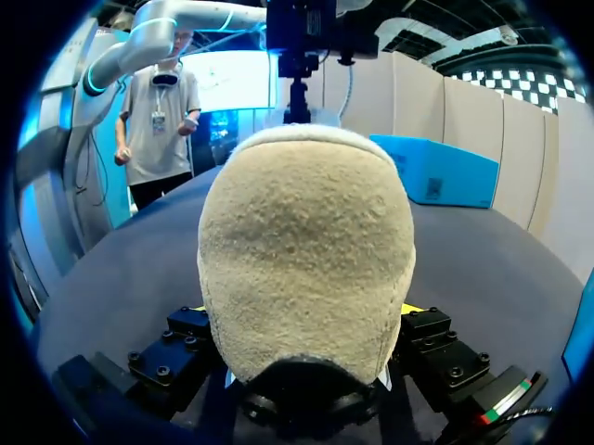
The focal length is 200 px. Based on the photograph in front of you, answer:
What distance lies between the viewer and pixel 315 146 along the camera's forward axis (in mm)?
54

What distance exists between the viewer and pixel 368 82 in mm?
1421

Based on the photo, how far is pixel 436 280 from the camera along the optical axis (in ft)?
0.54

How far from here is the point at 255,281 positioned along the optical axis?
0.05 meters

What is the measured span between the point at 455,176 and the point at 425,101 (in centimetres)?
189.4

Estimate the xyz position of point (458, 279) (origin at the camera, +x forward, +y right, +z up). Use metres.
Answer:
(0.163, 0.161, -0.056)

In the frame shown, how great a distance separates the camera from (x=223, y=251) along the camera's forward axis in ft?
0.18

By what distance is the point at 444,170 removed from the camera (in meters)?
0.34

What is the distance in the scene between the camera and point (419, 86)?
1391 millimetres

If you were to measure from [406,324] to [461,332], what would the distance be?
9.6 cm

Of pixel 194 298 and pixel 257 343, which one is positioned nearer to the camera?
pixel 257 343

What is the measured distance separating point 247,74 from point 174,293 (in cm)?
199.8

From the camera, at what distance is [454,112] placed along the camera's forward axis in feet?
4.90

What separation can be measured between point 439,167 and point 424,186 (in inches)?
2.27

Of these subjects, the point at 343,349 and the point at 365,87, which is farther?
the point at 365,87

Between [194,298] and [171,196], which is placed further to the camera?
[171,196]

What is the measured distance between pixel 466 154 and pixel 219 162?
2.24 meters

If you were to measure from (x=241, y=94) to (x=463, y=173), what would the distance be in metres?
1.88

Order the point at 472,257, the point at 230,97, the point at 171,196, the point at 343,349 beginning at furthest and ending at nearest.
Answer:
the point at 230,97, the point at 171,196, the point at 472,257, the point at 343,349

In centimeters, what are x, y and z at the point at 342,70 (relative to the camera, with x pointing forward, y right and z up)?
(142.0, 31.7, 152.2)

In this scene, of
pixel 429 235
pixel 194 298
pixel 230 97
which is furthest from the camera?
pixel 230 97

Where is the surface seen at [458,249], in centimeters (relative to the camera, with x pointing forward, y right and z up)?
(21.4, 20.7, -3.0)

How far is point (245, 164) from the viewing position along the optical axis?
0.06 m
